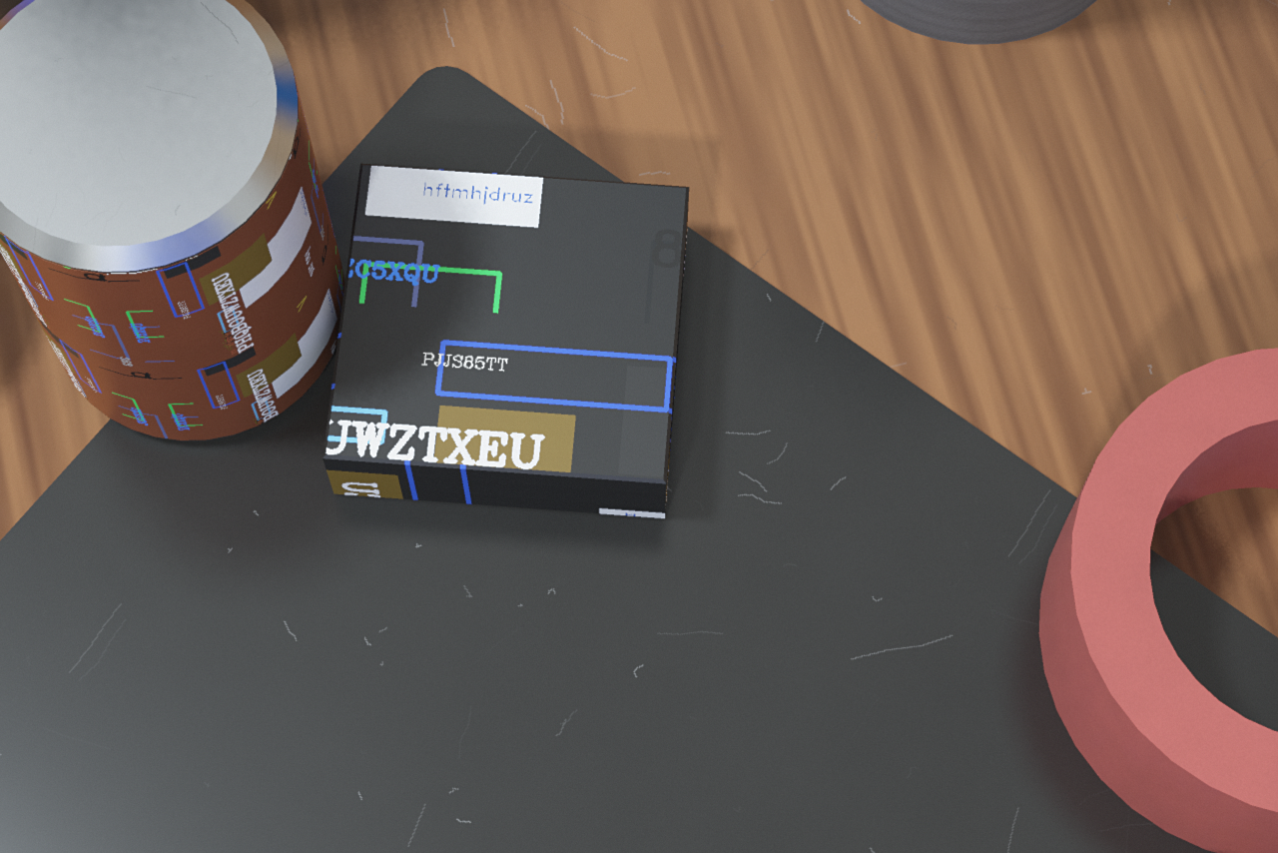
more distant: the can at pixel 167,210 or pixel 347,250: Pixel 347,250.
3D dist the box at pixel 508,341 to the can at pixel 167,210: 10.7 cm.
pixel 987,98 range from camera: 67.7 cm.
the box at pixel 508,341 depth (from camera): 62.2 cm.
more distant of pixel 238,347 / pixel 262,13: Pixel 262,13.
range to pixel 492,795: 61.0 cm.
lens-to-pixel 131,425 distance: 63.3 cm.
